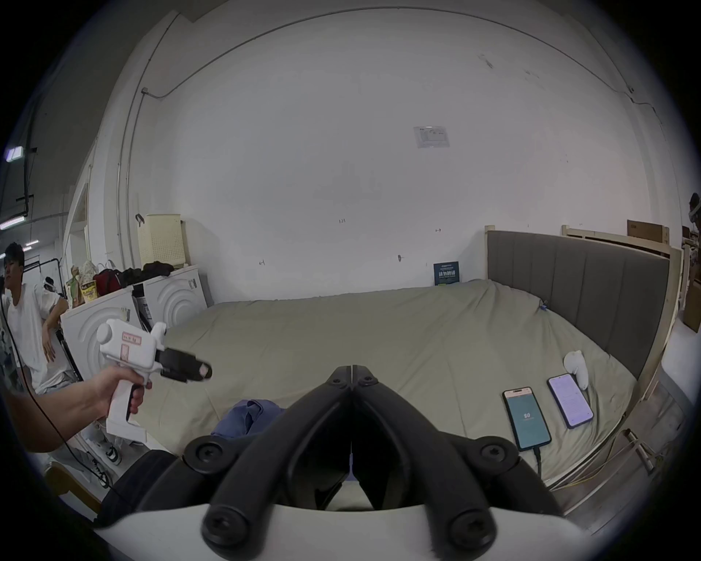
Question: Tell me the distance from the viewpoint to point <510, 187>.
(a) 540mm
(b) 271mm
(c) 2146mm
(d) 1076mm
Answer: (d)

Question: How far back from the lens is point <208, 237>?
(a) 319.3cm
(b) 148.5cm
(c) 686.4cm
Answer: (b)

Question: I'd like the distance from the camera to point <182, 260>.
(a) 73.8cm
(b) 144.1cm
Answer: (b)

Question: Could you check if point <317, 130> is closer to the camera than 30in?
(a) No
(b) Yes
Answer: (a)

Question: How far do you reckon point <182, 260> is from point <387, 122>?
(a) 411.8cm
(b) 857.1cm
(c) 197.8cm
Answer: (c)

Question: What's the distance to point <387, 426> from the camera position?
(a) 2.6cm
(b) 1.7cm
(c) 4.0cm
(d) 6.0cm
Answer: (d)

